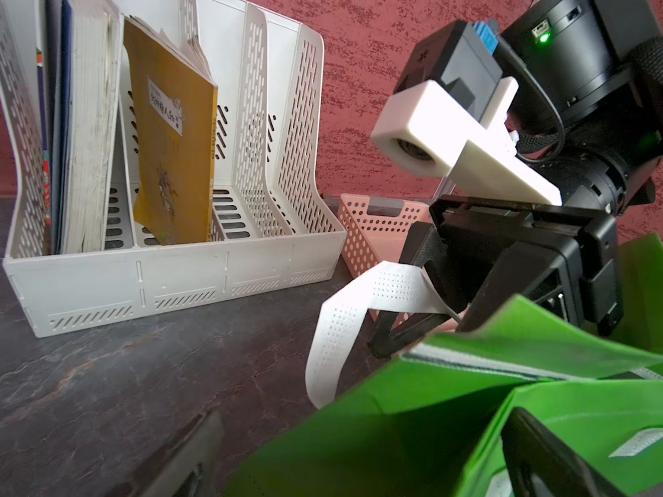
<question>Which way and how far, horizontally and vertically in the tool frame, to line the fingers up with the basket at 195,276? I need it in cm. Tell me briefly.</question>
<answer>Move the gripper 18.3 centimeters left and 7.5 centimeters down.</answer>
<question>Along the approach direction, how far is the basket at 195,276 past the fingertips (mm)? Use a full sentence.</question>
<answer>Ignoring sideways offset, the basket at 195,276 is ahead of the fingertips along the tool axis by 217 millimeters.</answer>
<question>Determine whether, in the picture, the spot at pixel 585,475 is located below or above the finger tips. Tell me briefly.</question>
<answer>The spot at pixel 585,475 appears below the finger tips in the picture.</answer>
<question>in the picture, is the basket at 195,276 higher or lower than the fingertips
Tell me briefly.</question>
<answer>In the picture, the basket at 195,276 appears higher than the fingertips.</answer>
